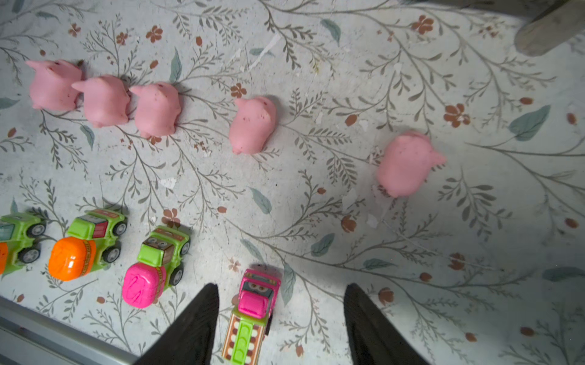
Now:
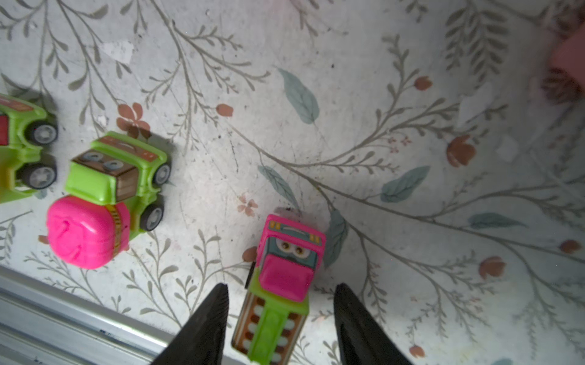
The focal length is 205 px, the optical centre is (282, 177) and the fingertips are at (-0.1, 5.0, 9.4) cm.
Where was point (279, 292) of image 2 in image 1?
[248, 313]
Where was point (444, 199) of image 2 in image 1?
[347, 252]
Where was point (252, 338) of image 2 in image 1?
[233, 346]
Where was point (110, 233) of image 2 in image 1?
[156, 284]
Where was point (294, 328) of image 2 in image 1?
[257, 336]
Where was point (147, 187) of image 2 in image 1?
[177, 256]
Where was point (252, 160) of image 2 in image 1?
[236, 236]
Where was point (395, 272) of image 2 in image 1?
[328, 304]
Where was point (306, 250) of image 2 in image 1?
[265, 288]
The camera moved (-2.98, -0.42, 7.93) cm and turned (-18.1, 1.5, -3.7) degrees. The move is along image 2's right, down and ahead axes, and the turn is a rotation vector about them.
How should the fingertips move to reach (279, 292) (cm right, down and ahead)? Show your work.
In image 1: (248, 313)
Lens distortion: small, but non-square pixels can throw off triangulation
Estimated depth ≈ 7.8 cm
Right of the camera ≈ -0.1 cm
Down from the camera ≈ 4.1 cm
Offset = (right, down, depth) - fingertips = (-0.1, 4.1, 7.8) - (-0.1, 5.0, 9.4) = (0.0, -0.9, -1.6) cm
Between the fingers? maybe
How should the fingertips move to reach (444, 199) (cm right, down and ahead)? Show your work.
In image 1: (347, 252)
Lens distortion: small
With the camera's turn undone = (347, 252) rotated by (18.1, -1.5, 3.7) degrees = (335, 187)
Parallax in x = 335 - 444 = -109 px
Pixels from centre = 335 - 282 = 53 px
Depth = (focal length × move right - pixels from centre × move ahead) / parallax = (205 × (-2.98) - 53 × 7.93) / (-109) = (-610.9 - 420.29) / (-109) = -1031.19 / (-109) = 9.5 cm
Right of the camera = (x - centre x) × depth / focal length = (444 - 282) × 9.5 / 205 = 7.5 cm
Down from the camera = (y - centre y) × depth / focal length = (199 - 177) × 9.5 / 205 = 1.0 cm
Offset = (right, down, depth) - fingertips = (7.5, 1.0, 9.5) - (-0.1, 5.0, 9.4) = (7.6, -4.0, 0.1) cm
Between the fingers? no
